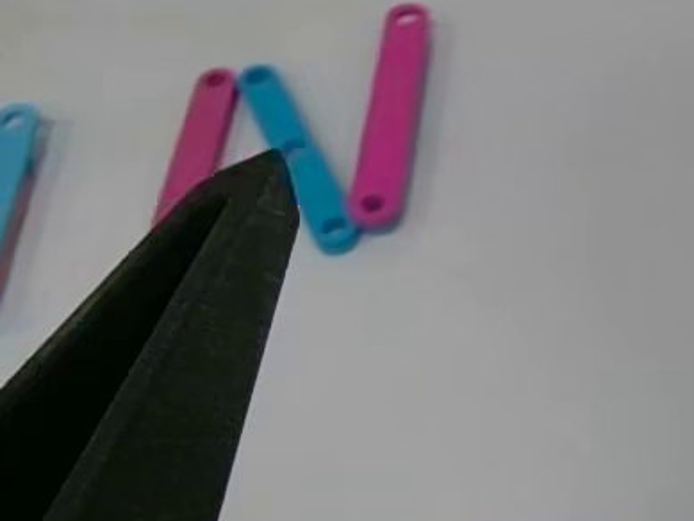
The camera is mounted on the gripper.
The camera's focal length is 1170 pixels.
Input: i need the depth for the point at (530, 172)
(in inches) Return JSON.
Output: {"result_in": 18.4}
Input: In this picture, how far from the camera is the point at (33, 215) in inches? Return JSON.
Output: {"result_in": 20.3}
Input: What's the distance from my viewpoint to the point at (364, 231) in inches? Return JSON.
Output: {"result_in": 18.4}
Input: how far between the point at (70, 11) and the point at (86, 236)
(in inches) Return JSON.
Output: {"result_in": 6.0}
Input: How far is the point at (177, 297) to the point at (364, 231) in inches? Return JSON.
Output: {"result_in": 14.2}
Input: Which is farther away in this picture, the point at (70, 11) or the point at (177, 297)? Return JSON.
Output: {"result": "point at (70, 11)"}
Input: How far apart, point to point, are the point at (368, 34) and the point at (530, 172) in inches? Return JSON.
Output: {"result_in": 4.8}
